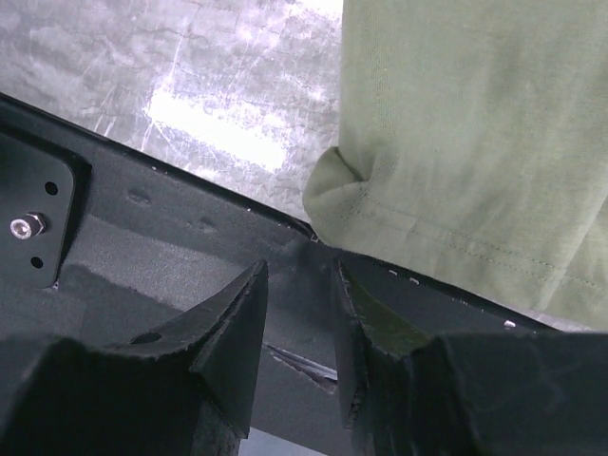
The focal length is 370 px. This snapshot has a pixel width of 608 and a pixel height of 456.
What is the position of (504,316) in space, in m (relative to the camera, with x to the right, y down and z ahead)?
(0.094, 0.044, 0.180)

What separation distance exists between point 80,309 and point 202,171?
0.329 feet

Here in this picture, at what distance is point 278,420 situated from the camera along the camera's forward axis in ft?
0.673

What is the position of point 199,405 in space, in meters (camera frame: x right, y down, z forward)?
(-0.020, 0.032, 0.067)

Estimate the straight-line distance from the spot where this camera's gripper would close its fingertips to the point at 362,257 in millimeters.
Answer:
40

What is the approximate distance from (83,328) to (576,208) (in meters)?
0.247

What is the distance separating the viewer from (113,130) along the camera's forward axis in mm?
167

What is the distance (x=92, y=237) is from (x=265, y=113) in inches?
4.12

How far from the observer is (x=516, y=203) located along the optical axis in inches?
6.43

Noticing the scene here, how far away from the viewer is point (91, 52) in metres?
0.157

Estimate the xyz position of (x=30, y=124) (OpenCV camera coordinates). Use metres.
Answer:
(-0.128, -0.046, 0.168)

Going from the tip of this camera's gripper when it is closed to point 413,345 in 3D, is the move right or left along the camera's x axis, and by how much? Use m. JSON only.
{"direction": "right", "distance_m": 0.025}

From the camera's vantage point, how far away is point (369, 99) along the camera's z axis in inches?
6.09

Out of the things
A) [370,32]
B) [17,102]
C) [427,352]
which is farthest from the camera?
[17,102]

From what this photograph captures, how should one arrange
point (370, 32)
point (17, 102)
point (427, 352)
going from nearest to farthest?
1. point (427, 352)
2. point (370, 32)
3. point (17, 102)

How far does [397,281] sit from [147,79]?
0.144 meters

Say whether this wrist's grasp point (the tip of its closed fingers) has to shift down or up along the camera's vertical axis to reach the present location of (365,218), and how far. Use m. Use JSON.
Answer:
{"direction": "up", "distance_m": 0.022}

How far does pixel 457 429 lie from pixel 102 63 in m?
0.185

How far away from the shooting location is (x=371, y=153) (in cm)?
15.9

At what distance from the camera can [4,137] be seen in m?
0.162

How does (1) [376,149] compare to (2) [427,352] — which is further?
(1) [376,149]

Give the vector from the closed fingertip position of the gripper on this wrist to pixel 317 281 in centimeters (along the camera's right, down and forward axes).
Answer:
(0.8, 0.8, 3.1)

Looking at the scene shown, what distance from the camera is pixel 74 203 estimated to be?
6.75 inches

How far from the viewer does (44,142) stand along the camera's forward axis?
16.7cm

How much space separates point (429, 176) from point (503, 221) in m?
0.040

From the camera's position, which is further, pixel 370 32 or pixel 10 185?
pixel 10 185

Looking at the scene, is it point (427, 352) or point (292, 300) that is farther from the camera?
point (292, 300)
